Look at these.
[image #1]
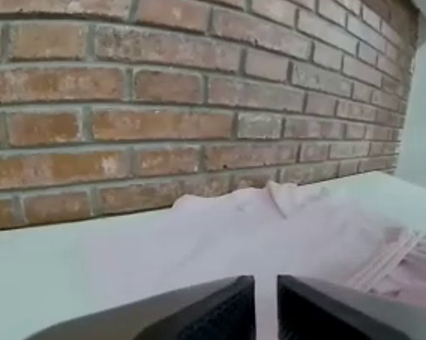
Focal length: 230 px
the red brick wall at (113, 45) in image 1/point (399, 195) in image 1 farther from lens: point (399, 195) in image 1
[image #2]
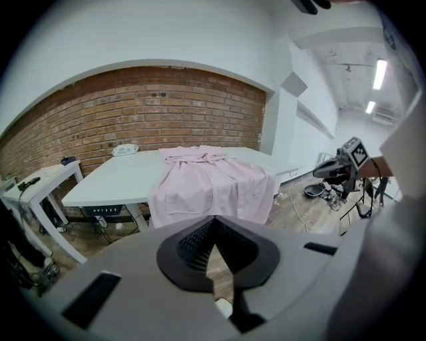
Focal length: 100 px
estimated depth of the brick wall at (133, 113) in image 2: 58.0 cm
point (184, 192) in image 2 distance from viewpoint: 27.4 cm
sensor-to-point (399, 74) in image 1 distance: 62.3 cm
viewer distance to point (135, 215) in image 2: 50.4 cm
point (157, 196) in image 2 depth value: 24.7 cm
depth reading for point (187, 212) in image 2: 29.0 cm
